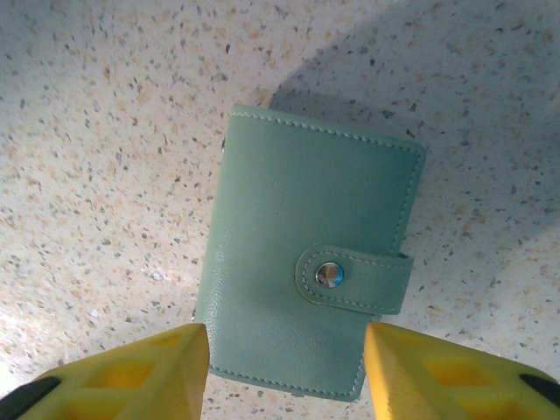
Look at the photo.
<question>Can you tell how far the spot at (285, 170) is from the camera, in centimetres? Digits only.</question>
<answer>12.4</answer>
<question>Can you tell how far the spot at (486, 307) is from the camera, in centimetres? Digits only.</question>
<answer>14.0</answer>
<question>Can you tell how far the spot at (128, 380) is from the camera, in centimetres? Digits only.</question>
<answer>7.2</answer>
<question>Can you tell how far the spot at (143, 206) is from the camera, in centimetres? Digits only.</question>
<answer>15.9</answer>
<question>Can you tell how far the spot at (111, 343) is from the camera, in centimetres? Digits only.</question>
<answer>17.1</answer>
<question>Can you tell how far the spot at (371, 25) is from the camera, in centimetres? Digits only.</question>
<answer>13.3</answer>
